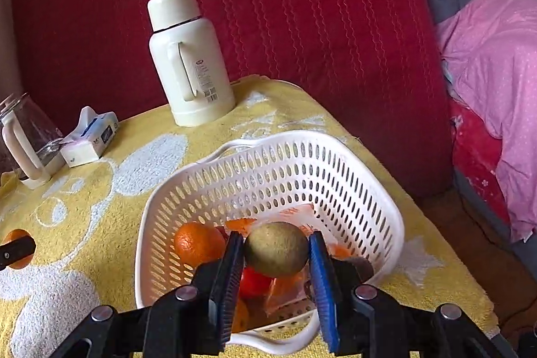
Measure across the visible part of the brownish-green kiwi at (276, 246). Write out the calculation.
Physical size ≈ 2.4 cm
Opposite edges: (276, 222), (276, 277)
Size in the image = 277 - 222 = 55 px
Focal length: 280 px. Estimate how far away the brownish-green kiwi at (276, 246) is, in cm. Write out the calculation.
Depth = focal length × physical size / size in the image = 280 × 2.4 / 55 = 12.2 cm
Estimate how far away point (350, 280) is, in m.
0.09
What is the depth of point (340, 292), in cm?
8.0
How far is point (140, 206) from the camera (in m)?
0.33
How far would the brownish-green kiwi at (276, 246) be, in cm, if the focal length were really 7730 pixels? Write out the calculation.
Depth = focal length × physical size / size in the image = 7730 × 2.4 / 55 = 337.3 cm
